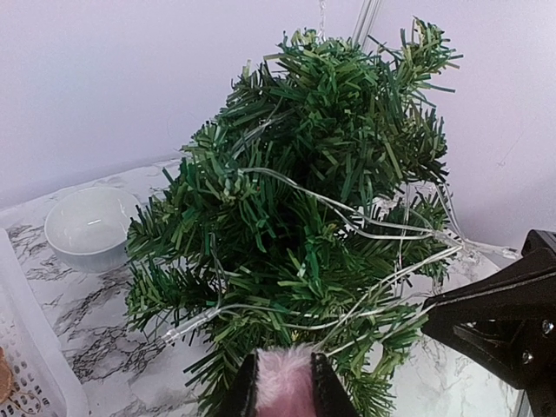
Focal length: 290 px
How far does the TCP still need to travel forward to reach the level of the small white bowl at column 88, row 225?
Approximately 21.5 cm

Should you shift left or right to be lined up with the small white bowl?
Left

